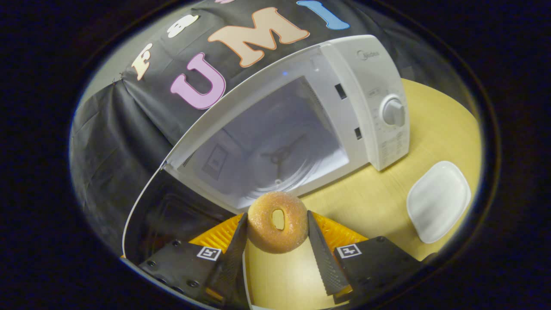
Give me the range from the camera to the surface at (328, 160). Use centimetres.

25.8 cm

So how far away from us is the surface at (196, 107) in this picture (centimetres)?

55.6 cm

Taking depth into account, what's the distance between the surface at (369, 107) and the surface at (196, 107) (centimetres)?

69.9 cm

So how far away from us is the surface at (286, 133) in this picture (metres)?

0.409 m

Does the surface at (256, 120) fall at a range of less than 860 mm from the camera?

yes

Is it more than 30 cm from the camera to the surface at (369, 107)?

no

